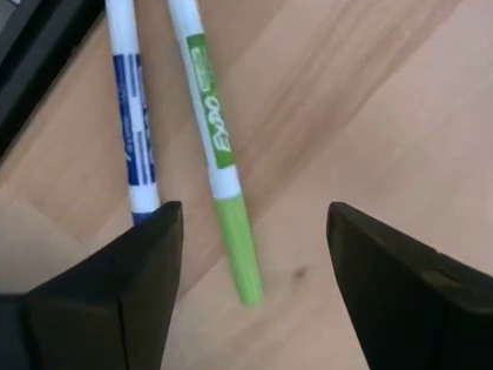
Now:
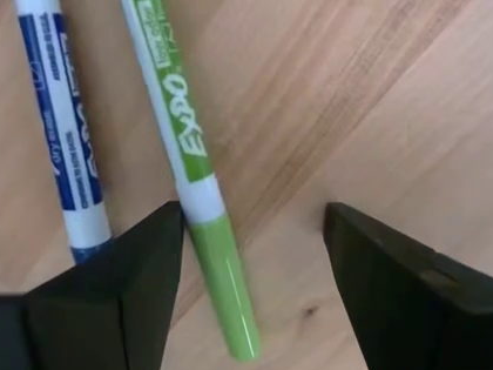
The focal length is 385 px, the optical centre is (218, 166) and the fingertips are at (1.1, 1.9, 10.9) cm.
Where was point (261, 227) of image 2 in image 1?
[267, 204]
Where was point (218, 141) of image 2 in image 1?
[239, 142]
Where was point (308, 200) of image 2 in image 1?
[301, 187]
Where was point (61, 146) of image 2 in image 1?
[133, 141]
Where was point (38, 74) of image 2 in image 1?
[122, 92]
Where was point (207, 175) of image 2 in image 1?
[230, 164]
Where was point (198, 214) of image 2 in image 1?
[222, 191]
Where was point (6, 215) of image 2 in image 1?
[88, 188]
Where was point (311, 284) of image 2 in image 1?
[303, 253]
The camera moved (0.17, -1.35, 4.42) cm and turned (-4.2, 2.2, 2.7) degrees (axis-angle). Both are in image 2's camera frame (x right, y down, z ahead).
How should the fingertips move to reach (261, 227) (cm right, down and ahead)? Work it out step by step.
Same point in image 1: (267, 204)
Lens distortion: small
With the camera's turn undone = (267, 204) rotated by (4.2, -2.2, -2.7) degrees = (253, 174)
Disparity in y = 174 - 227 = -53 px
Pixels from centre = 174 - 166 = 8 px
Depth = (focal length * move down - pixels from centre * move ahead) / disparity = (385 * (-1.35) - 8 * 4.42) / (-53) = (-519.75 - 35.36) / (-53) = -555.11 / (-53) = 10.5 cm
Right of the camera = (x - centre x) * depth / focal length = (261 - 218) * 10.5 / 385 = 1.2 cm
Down from the camera = (y - centre y) * depth / focal length = (227 - 166) * 10.5 / 385 = 1.7 cm
From the fingertips = (right, down, depth) - fingertips = (1.2, 1.7, 10.5) - (1.1, 1.9, 10.9) = (0.1, -0.2, -0.4) cm
Would closing now pinch that exact spot? yes
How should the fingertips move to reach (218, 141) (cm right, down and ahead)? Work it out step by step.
Same point in image 1: (239, 142)
Lens distortion: small
With the camera's turn undone = (239, 142) rotated by (4.2, -2.2, -2.7) degrees = (222, 113)
Disparity in y = 113 - 141 = -28 px
Pixels from centre = 113 - 166 = -53 px
Depth = (focal length * move down - pixels from centre * move ahead) / disparity = (385 * (-1.35) - (-53) * 4.42) / (-28) = (-519.75 - (-234.26)) / (-28) = -285.49 / (-28) = 10.2 cm
Right of the camera = (x - centre x) * depth / focal length = (218 - 218) * 10.2 / 385 = 0.0 cm
Down from the camera = (y - centre y) * depth / focal length = (141 - 166) * 10.2 / 385 = -0.7 cm
From the fingertips = (right, down, depth) - fingertips = (0.0, -0.7, 10.2) - (1.1, 1.9, 10.9) = (-1.1, -2.6, -0.7) cm
Would closing now pinch that exact spot? no
